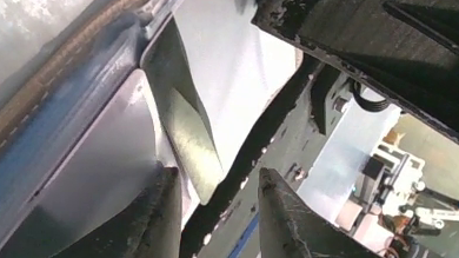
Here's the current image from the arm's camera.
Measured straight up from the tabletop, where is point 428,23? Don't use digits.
Five centimetres.

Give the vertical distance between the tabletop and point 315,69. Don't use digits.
Zero centimetres.

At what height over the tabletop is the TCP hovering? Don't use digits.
Two centimetres.

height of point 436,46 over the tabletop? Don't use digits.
Six centimetres.

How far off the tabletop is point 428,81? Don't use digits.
Six centimetres.

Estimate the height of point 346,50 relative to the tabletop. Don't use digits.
Three centimetres.

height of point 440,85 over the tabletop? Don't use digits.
Six centimetres.

